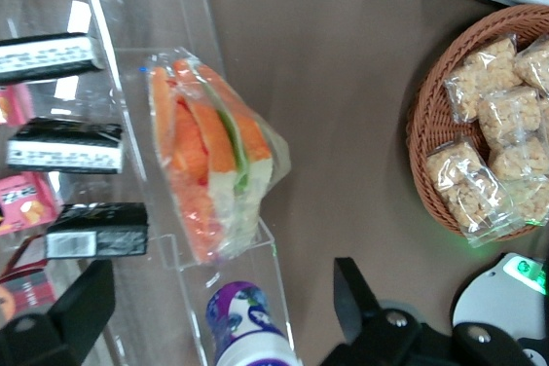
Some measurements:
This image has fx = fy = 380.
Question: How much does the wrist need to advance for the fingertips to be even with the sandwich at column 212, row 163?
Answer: 0.026 m

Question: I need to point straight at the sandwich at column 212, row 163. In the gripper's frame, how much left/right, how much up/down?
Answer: left: 0.008 m, up: 0.036 m

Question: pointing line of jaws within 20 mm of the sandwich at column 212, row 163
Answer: no

